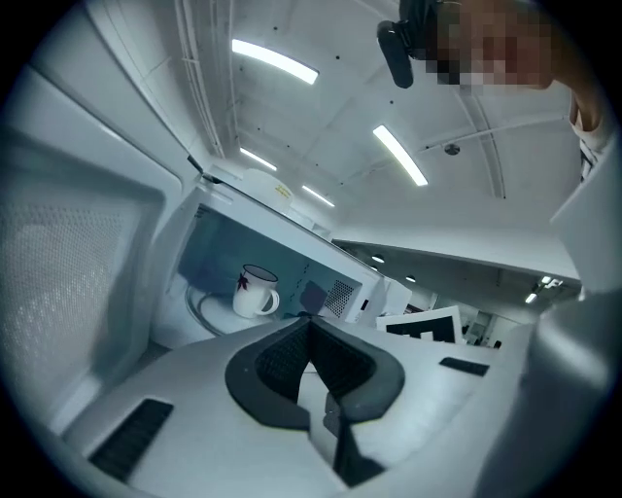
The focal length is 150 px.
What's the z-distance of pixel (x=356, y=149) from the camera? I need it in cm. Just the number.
298
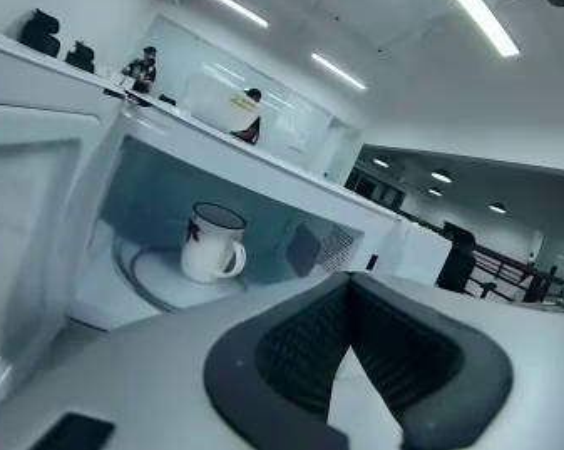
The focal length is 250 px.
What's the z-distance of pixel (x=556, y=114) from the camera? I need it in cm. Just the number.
164
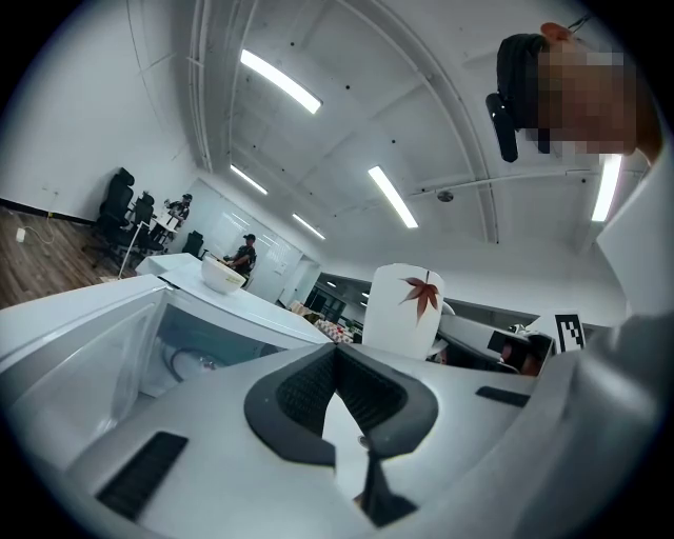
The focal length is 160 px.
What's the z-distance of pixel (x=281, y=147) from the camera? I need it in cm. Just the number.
320
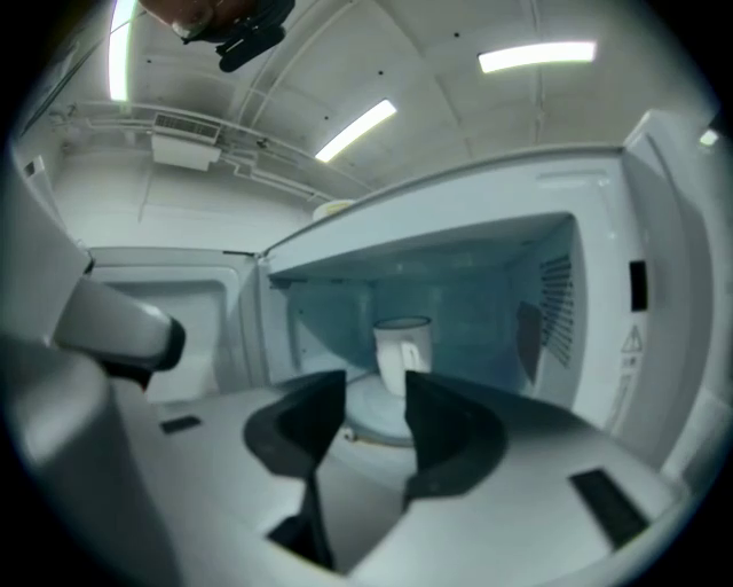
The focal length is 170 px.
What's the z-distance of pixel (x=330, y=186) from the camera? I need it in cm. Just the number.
334
